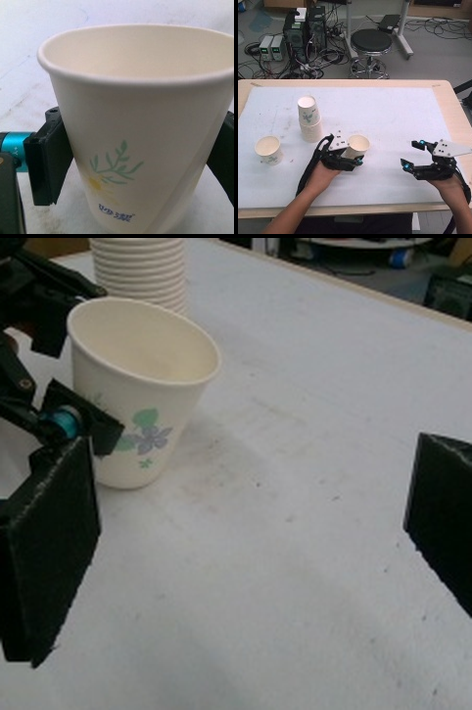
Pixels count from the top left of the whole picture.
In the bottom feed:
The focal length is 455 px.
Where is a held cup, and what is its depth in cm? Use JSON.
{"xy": [141, 395], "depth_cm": 20.8}
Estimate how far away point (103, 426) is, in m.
0.207
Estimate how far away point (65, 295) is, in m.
0.250
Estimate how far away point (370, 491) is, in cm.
25.7
